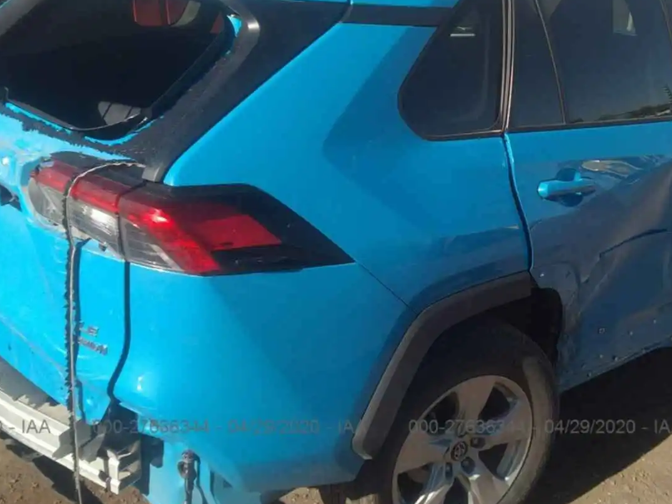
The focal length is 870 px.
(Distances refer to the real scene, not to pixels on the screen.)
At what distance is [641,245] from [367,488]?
1.27 m

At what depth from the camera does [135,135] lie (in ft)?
6.90

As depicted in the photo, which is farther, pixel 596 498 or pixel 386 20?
pixel 596 498

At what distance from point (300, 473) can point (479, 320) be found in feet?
2.31

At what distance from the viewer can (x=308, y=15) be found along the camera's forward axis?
2157mm

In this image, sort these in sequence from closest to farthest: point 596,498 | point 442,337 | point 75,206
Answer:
point 75,206 → point 442,337 → point 596,498

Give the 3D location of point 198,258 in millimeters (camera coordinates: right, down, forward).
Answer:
(-303, 12, 1970)

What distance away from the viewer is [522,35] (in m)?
2.65

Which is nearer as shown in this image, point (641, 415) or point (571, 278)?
point (571, 278)

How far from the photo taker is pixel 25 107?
2.48 meters

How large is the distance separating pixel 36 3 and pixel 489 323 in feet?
5.82

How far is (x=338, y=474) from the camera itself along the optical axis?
7.76 ft

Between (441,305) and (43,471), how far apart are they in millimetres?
1570

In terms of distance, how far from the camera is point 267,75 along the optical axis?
2082 mm

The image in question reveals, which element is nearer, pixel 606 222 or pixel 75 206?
pixel 75 206

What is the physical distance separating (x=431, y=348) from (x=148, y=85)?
109cm

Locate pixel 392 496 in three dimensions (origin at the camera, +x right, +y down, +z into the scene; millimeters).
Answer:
(166, 704, 2564)

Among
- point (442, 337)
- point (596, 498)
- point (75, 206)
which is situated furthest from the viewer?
point (596, 498)

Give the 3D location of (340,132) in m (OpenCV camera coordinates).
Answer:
(0.01, -0.30, 2.16)

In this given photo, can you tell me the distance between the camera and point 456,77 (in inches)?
96.5

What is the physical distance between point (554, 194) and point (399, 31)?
70 cm

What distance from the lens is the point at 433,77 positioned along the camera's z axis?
2.39 metres

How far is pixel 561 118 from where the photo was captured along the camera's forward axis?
2.69 m
